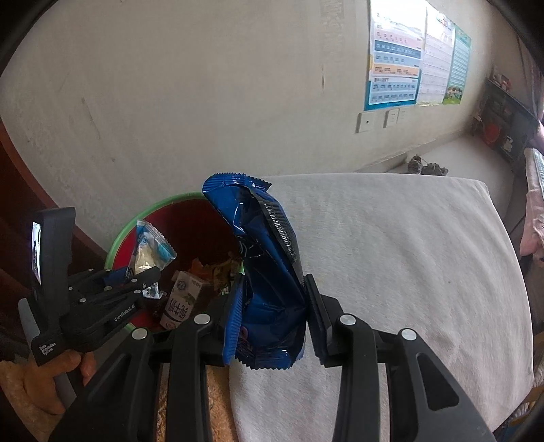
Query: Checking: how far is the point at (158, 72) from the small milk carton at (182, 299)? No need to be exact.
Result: Approximately 46 centimetres
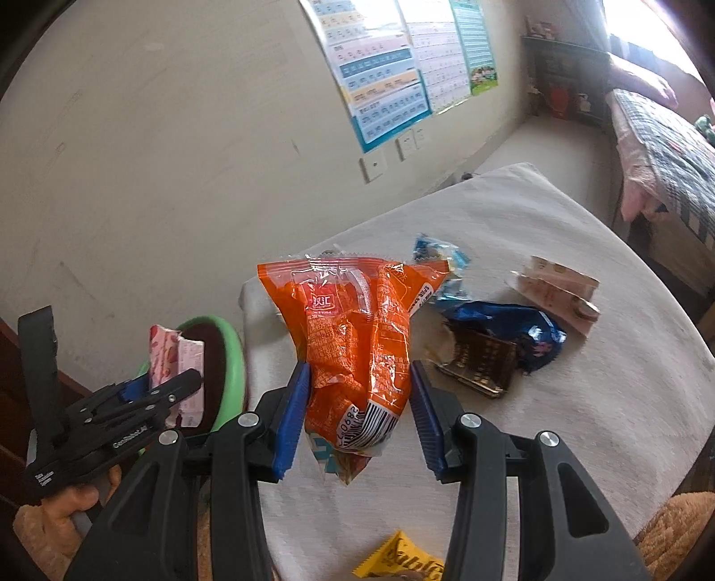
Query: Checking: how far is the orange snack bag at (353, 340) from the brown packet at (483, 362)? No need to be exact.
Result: Approximately 16 centimetres
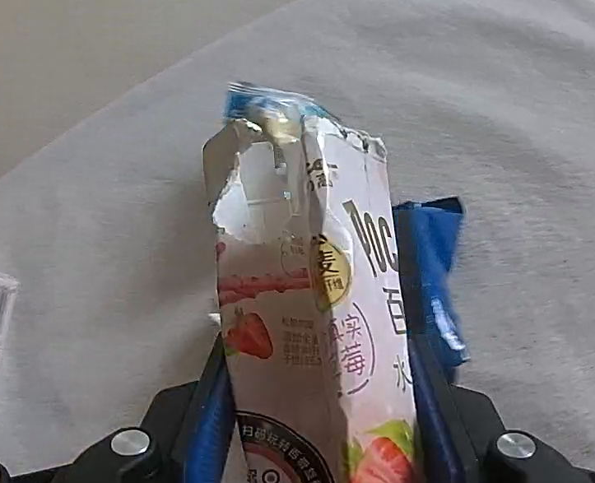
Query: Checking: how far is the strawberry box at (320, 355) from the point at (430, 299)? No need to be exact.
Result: Approximately 11 centimetres
